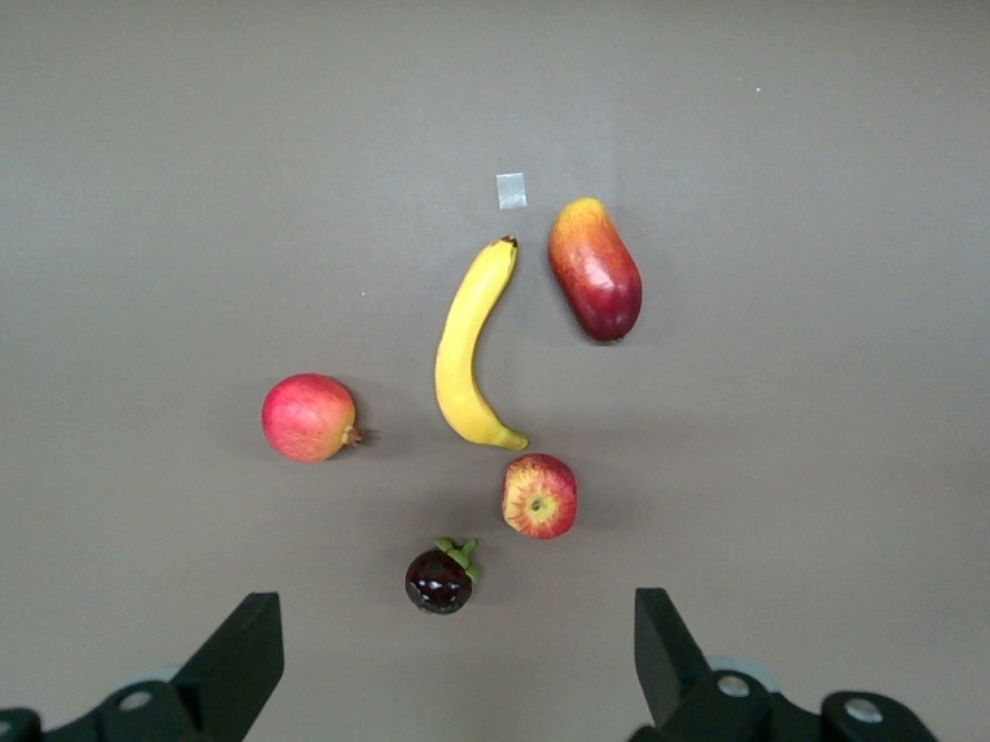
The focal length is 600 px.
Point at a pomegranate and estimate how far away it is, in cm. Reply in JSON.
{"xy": [308, 418], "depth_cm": 49.4}
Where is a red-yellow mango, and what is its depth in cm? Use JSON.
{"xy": [596, 269], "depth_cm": 48.4}
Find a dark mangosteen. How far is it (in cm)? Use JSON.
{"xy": [441, 577], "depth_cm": 53.3}
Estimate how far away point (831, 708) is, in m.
0.098
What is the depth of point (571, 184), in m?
0.529
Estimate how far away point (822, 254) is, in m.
0.529
